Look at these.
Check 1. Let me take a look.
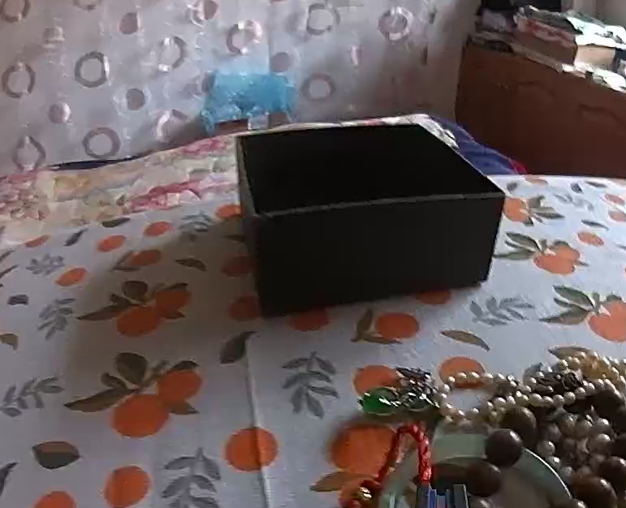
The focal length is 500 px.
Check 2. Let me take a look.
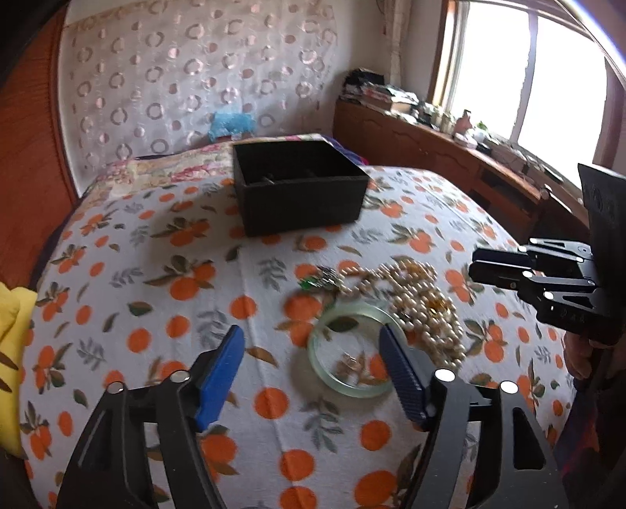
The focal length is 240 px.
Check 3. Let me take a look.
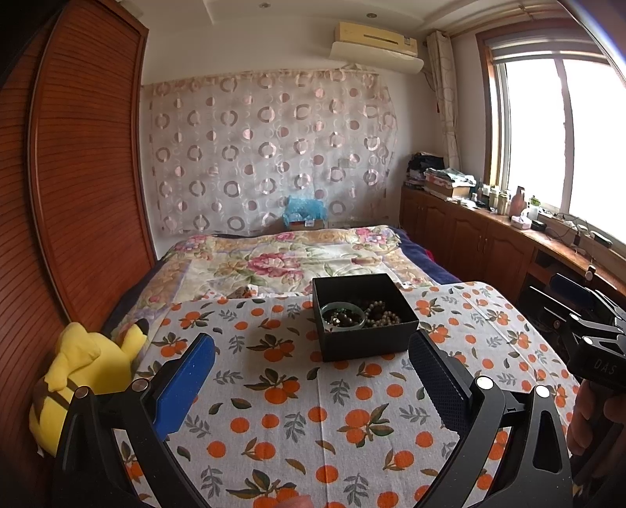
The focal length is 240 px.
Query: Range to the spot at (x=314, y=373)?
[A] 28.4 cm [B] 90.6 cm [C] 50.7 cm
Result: A
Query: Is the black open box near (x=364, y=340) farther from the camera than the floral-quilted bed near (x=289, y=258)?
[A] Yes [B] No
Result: B
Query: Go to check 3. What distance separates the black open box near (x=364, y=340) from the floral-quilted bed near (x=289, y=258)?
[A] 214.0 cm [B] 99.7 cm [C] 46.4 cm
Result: B
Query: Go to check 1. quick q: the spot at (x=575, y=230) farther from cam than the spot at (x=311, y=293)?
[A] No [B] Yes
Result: B
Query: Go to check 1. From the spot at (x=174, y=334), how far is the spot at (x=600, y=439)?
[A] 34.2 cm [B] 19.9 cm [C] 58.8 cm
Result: B
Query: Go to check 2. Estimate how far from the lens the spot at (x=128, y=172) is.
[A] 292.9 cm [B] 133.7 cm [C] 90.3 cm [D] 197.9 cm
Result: C
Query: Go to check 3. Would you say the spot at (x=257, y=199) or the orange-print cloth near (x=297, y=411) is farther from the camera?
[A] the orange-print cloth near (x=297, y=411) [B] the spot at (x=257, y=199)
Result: B
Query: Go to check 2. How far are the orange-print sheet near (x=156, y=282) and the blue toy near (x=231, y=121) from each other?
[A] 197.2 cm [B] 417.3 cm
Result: A
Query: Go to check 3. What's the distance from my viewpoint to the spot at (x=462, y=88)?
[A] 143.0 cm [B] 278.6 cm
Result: A
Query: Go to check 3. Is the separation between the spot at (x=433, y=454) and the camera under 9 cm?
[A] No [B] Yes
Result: A
